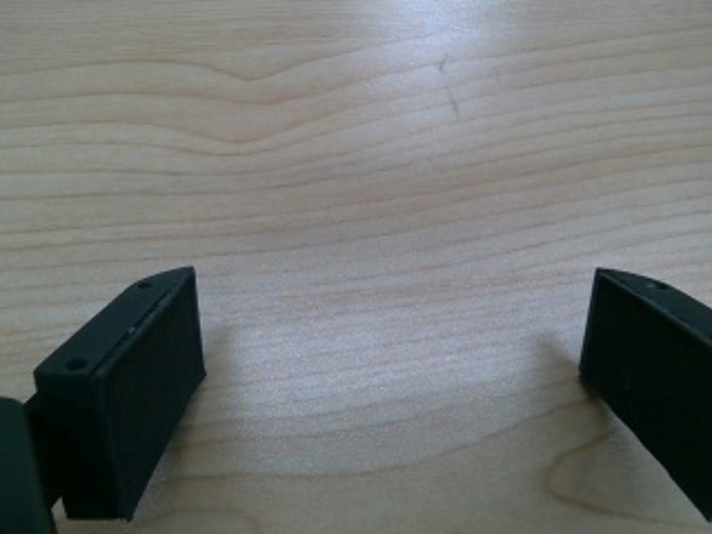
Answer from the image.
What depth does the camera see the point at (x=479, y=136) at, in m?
0.134

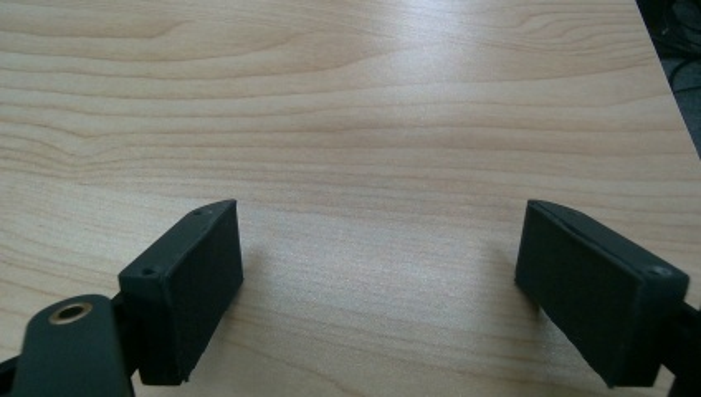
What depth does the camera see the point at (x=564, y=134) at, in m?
0.128

